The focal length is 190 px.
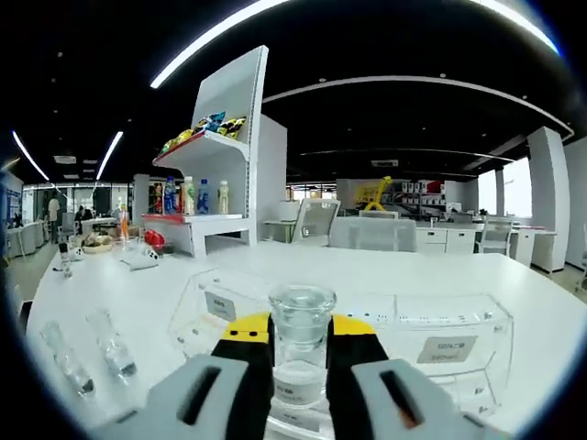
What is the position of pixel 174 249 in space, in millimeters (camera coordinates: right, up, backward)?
(-588, -134, -756)

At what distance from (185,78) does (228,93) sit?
1.818 metres

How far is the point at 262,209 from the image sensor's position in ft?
9.811

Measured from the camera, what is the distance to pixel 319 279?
547 mm

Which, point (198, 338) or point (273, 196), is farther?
point (273, 196)

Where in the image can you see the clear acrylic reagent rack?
(440, 335)

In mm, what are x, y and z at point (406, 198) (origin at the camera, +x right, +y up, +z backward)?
(3042, 652, -4976)

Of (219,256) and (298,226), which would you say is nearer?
(219,256)

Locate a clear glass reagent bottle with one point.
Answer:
(300, 353)

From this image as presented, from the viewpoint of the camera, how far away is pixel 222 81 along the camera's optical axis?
1.073 m

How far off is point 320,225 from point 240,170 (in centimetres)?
79.7

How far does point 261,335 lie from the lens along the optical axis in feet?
0.258

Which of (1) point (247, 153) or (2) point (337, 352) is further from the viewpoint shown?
(1) point (247, 153)

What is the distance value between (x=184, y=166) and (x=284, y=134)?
2847 millimetres

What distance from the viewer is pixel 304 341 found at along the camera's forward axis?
9.1 cm

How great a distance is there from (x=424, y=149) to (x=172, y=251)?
5.303 m

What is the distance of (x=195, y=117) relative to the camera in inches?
48.29

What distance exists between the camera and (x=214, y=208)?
1.037 m

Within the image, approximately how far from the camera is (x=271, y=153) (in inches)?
126.16
